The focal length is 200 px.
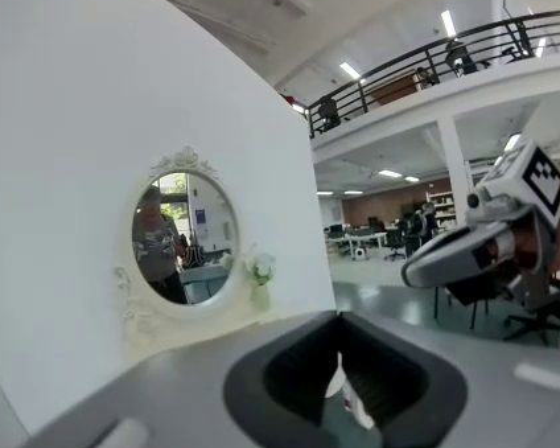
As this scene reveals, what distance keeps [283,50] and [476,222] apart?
6.04 metres

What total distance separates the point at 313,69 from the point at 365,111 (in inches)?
100.46

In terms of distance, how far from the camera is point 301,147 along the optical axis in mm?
1459

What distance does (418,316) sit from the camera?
5.927 feet

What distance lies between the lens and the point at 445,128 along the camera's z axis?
1.93 metres

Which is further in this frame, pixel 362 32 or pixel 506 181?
pixel 362 32

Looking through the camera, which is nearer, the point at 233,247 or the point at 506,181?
the point at 506,181

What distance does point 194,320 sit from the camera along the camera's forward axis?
0.83 metres

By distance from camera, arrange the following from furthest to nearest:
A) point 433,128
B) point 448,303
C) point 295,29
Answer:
1. point 295,29
2. point 433,128
3. point 448,303

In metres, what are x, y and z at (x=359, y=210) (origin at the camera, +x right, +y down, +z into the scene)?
(2.610, -0.427, 6.161)

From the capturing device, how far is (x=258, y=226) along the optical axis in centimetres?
109.0

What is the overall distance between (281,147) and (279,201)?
0.39 metres

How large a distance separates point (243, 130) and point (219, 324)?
101.8 centimetres

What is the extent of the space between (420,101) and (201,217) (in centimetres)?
320.8

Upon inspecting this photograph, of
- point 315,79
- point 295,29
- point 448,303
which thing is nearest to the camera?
point 448,303

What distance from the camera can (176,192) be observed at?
881 millimetres

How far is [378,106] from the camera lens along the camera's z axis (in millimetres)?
2978

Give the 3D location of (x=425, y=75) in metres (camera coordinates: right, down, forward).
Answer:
(2.323, -2.555, 2.238)

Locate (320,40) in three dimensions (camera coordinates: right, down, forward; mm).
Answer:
(699, -4412, 3632)

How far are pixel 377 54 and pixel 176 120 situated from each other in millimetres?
5452

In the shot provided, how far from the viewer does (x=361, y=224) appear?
20.405 ft

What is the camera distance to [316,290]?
4.351 feet

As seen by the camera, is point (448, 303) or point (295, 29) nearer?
point (448, 303)
